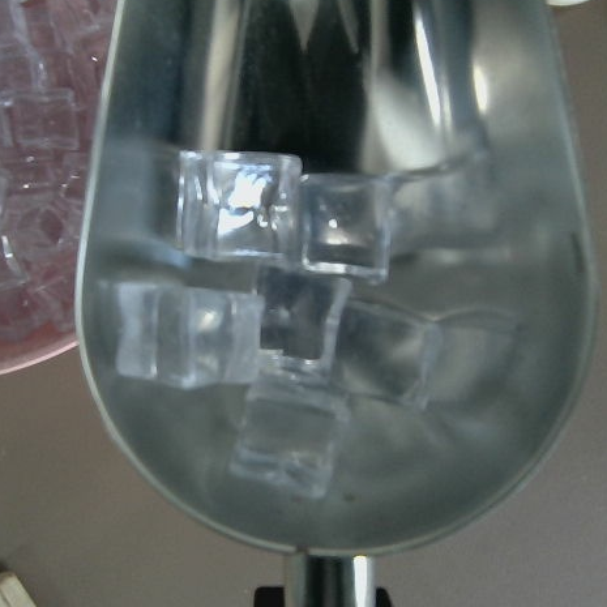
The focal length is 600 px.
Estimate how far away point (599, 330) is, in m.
0.29
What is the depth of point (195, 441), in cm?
12.3
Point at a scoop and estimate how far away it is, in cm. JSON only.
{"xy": [393, 78], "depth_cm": 13.8}
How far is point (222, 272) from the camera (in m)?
0.14
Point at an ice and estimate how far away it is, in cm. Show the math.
Position in the image: (187, 338)
Endpoints: (120, 332), (257, 343)
Size in the image = sqrt((257 - 120)**2 + (343 - 332)**2) = 137 px
True size ~ 3.0 cm
Depth = focal length * true size / size in the image = 600 * 3.0 / 137 = 13.1 cm
